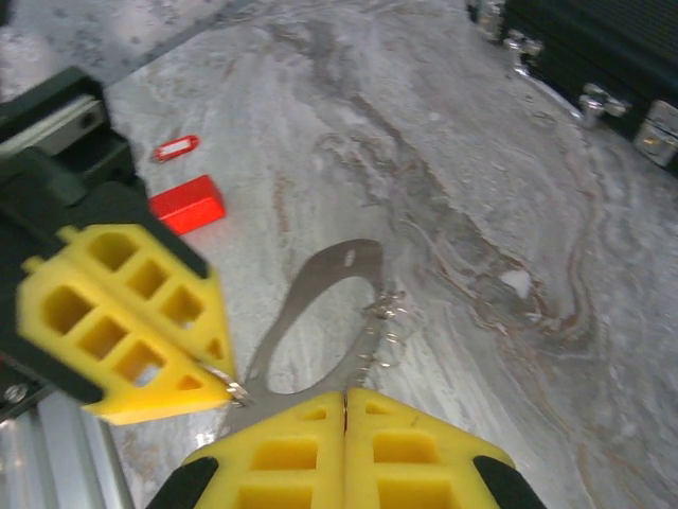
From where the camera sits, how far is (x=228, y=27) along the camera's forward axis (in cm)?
55.0

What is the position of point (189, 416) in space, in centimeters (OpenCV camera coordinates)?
(-10.6, 11.3, 28.7)

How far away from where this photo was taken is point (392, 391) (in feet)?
0.876

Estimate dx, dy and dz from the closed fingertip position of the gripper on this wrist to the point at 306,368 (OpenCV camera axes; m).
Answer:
(-0.024, 0.043, 0.194)

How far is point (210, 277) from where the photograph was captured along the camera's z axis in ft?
0.419

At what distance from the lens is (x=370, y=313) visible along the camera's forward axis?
0.298 m

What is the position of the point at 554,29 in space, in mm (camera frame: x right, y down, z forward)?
(171, -180, 326)

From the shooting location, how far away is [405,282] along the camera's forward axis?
11.98 inches

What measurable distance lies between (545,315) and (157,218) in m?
0.245

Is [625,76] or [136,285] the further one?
[625,76]

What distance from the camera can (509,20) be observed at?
0.369 metres

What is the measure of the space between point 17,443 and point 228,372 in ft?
0.966

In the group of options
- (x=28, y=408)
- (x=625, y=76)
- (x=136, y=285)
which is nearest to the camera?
(x=136, y=285)

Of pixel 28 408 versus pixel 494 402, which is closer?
pixel 494 402

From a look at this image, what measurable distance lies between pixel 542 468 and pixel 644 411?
6.6 cm

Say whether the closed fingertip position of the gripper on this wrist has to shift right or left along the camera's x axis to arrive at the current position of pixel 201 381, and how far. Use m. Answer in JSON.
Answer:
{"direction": "left", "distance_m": 0.041}

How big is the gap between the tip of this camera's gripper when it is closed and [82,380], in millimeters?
67

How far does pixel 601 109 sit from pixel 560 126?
40 millimetres

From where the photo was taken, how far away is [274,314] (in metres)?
0.314

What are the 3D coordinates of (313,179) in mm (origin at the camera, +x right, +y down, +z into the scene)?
(-25, -68, 376)

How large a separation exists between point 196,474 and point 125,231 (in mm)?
79

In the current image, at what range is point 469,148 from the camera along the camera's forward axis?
1.164ft

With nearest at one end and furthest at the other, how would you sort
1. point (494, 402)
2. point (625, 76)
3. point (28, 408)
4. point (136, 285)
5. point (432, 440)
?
point (432, 440)
point (136, 285)
point (494, 402)
point (625, 76)
point (28, 408)

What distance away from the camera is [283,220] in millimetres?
359

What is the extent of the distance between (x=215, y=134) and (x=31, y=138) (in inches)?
13.34

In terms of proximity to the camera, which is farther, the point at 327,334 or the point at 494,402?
the point at 327,334

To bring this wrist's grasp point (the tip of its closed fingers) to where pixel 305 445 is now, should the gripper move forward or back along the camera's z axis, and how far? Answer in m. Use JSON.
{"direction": "back", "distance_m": 0.022}
